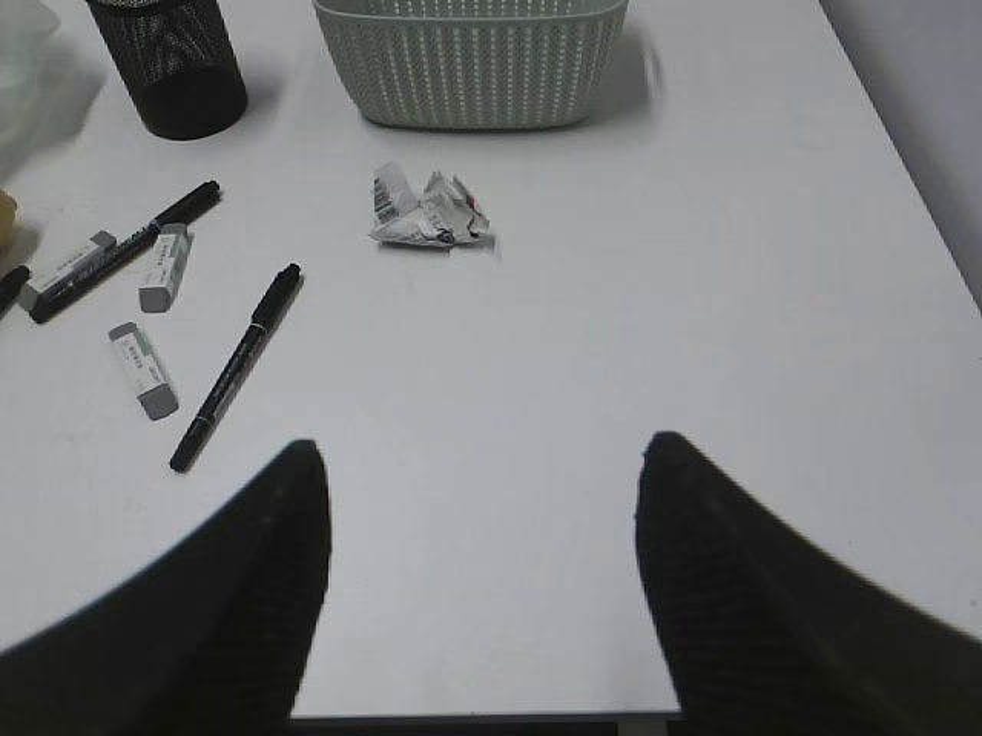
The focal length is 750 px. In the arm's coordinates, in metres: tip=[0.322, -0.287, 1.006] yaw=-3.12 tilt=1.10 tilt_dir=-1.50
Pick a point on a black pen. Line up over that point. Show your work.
Black pen: at (278, 298)
Spot straight below the gripper: below the image
Offset right in the image ≈ -0.127 m
Offset up in the image ≈ 0.227 m
Image right, in the arm's axes = (cos(yaw), sin(yaw)) = (cos(-3.12), sin(-3.12)) = (-1.000, -0.022)
Image up, in the arm's axes = (-sin(yaw), cos(yaw)) = (0.022, -1.000)
Move = offset right × image right + offset up × image up = -0.127 × (-1.000, -0.022) + 0.227 × (0.022, -1.000) = (0.132, -0.224) m
Goal = tip + move = (0.322, -0.287) + (0.132, -0.224) = (0.454, -0.511) m
Distance to move = √(0.132² + (-0.224)²) = 0.260 m
Lined up before the move (within 0.02 m)? 0.260 ≥ 0.02, so no
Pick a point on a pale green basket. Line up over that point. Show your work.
Pale green basket: at (468, 65)
Spot straight below the gripper: below the image
Offset right in the image ≈ -0.017 m
Offset up in the image ≈ 0.366 m
Image right, in the arm's axes = (cos(yaw), sin(yaw)) = (cos(-3.12), sin(-3.12)) = (-1.000, -0.022)
Image up, in the arm's axes = (-sin(yaw), cos(yaw)) = (0.022, -1.000)
Move = offset right × image right + offset up × image up = -0.017 × (-1.000, -0.022) + 0.366 × (0.022, -1.000) = (0.025, -0.366) m
Goal = tip + move = (0.322, -0.287) + (0.025, -0.366) = (0.347, -0.653) m
Distance to move = √(0.025² + (-0.366)²) = 0.367 m
Lined up before the move (within 0.02 m)? 0.367 ≥ 0.02, so no
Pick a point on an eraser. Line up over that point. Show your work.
Eraser: at (131, 345)
Spot straight below the gripper: below the image
Offset right in the image ≈ -0.199 m
Offset up in the image ≈ 0.195 m
Image right, in the arm's axes = (cos(yaw), sin(yaw)) = (cos(-3.12), sin(-3.12)) = (-1.000, -0.022)
Image up, in the arm's axes = (-sin(yaw), cos(yaw)) = (0.022, -1.000)
Move = offset right × image right + offset up × image up = -0.199 × (-1.000, -0.022) + 0.195 × (0.022, -1.000) = (0.203, -0.191) m
Goal = tip + move = (0.322, -0.287) + (0.203, -0.191) = (0.525, -0.478) m
Distance to move = √(0.203² + (-0.191)²) = 0.279 m
Lined up before the move (within 0.02 m)? 0.279 ≥ 0.02, so no
